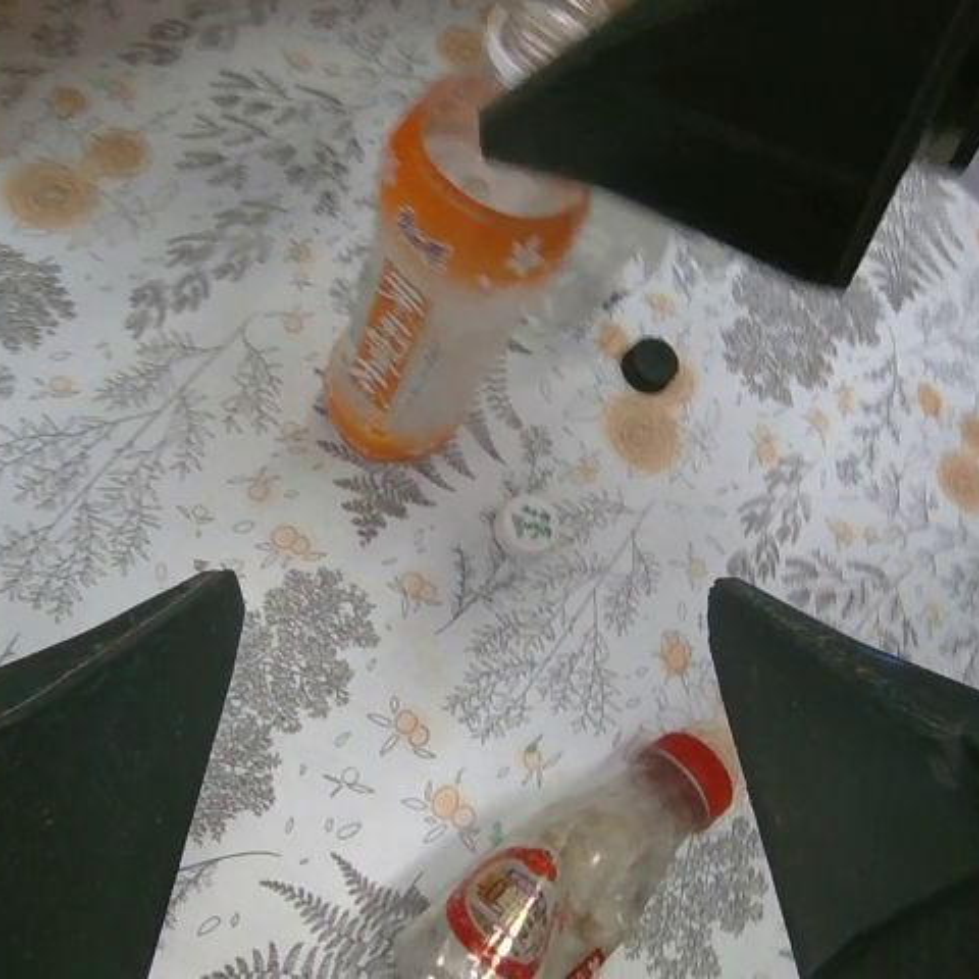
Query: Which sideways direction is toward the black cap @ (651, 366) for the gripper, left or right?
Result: right
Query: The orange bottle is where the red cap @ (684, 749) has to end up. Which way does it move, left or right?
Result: left
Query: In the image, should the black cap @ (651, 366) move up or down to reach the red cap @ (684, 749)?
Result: down
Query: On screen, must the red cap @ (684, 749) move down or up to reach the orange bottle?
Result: up
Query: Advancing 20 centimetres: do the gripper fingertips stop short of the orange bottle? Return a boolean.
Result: False
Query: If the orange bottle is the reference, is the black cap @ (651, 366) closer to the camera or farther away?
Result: farther
